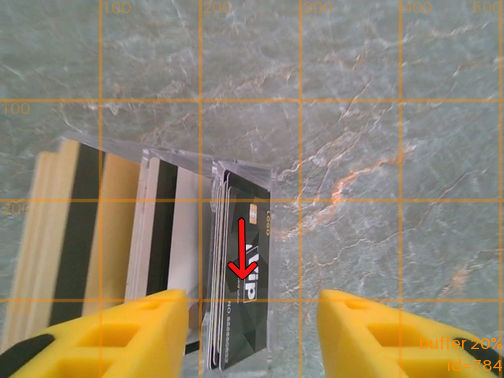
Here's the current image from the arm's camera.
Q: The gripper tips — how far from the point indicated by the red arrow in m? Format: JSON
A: {"value_m": 0.067}
